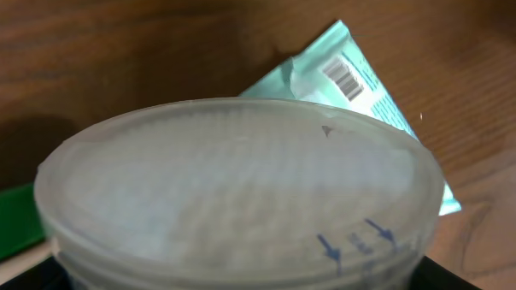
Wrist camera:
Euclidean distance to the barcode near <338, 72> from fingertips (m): 0.105
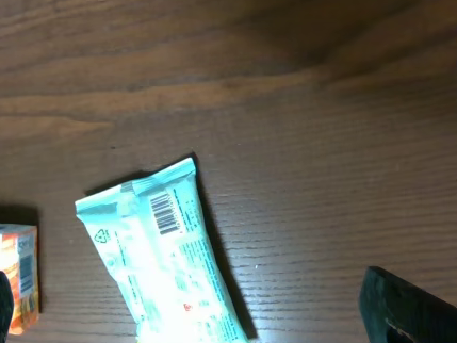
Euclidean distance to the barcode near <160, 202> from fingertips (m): 0.122
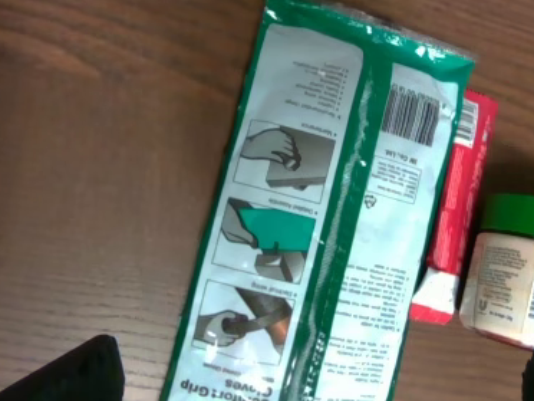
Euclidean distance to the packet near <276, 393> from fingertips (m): 0.187
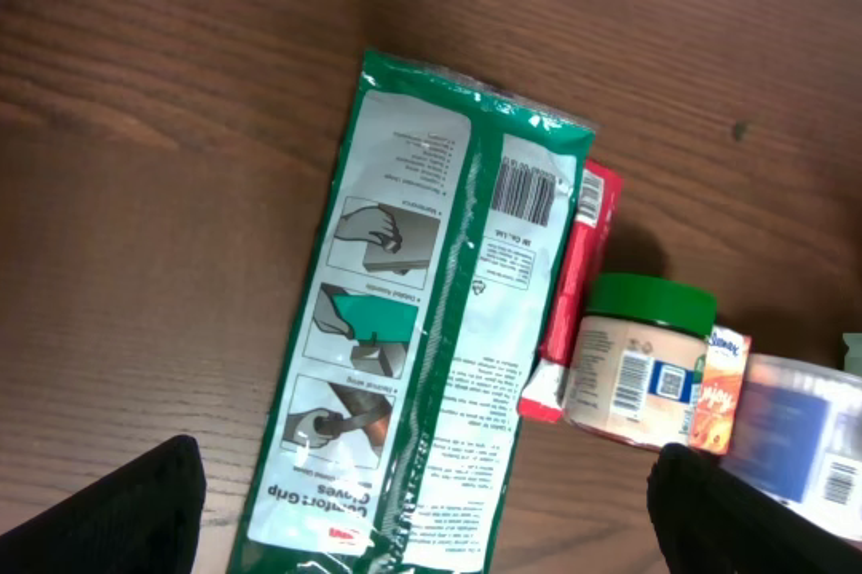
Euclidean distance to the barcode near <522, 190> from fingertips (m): 0.219
